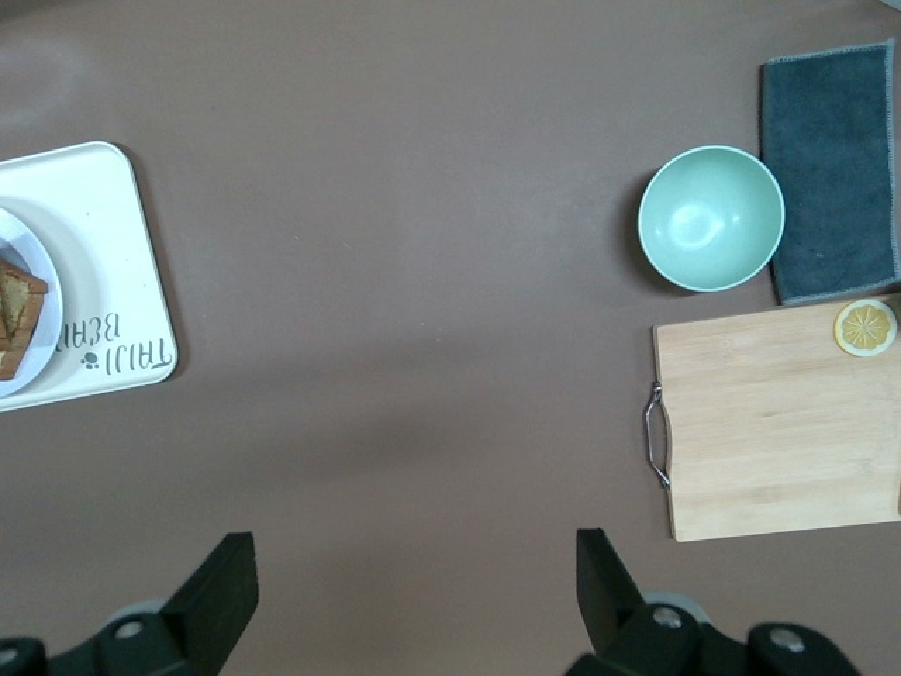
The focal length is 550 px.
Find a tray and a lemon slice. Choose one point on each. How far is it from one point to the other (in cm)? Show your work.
Tray: pixel (76, 197), depth ~ 58.9 cm
Lemon slice: pixel (865, 330), depth ~ 54.5 cm
Offset in the image plane ~ 83.9 cm
Depth offset = 58.9 - 54.5 = 4.4 cm
Straight-line distance = sqrt(offset in the image plane**2 + depth offset**2) = sqrt(83.9**2 + 4.4**2) = 84.0 cm
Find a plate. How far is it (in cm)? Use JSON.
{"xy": [23, 249], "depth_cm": 59.7}
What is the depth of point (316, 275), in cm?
58.5
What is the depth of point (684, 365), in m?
0.564
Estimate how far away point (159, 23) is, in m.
0.564
